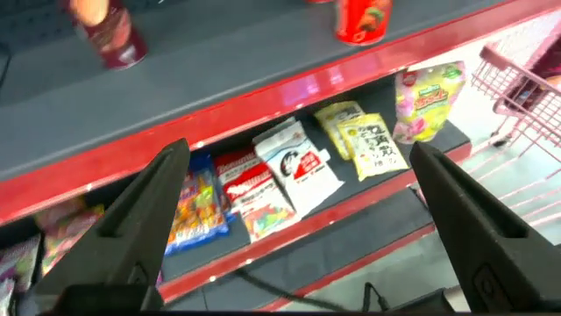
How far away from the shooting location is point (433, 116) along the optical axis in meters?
0.710

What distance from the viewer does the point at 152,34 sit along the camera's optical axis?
17.25 inches

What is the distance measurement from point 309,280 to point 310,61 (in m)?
0.815

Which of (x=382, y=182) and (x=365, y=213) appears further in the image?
(x=365, y=213)

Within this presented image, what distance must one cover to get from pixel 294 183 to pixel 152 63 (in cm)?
40.9

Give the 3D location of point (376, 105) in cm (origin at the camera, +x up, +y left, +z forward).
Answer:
(17.3, -28.8, 85.3)

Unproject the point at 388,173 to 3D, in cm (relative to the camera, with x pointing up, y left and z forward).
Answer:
(-2.5, -27.4, 71.9)

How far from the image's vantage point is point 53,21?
1.480 ft

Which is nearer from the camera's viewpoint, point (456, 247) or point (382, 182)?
point (456, 247)

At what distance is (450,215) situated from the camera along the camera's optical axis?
0.326ft

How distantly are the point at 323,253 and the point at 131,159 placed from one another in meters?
0.833

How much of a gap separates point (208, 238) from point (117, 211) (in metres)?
0.587

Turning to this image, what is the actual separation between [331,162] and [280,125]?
0.578ft

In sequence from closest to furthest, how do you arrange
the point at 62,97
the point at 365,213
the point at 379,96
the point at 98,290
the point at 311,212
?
1. the point at 98,290
2. the point at 62,97
3. the point at 311,212
4. the point at 379,96
5. the point at 365,213

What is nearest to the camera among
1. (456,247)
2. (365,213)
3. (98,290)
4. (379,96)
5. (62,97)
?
(98,290)

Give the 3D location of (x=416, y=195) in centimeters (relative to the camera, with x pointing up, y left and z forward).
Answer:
(-12.3, -53.1, 110.6)

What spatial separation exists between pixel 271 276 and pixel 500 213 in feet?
3.186

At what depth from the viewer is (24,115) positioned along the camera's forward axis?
13.87 inches

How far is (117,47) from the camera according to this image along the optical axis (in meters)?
0.366

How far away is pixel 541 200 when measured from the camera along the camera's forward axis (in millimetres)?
1142

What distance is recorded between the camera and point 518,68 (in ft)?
1.997

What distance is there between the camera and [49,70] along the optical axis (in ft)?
1.351

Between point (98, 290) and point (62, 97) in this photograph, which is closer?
point (98, 290)
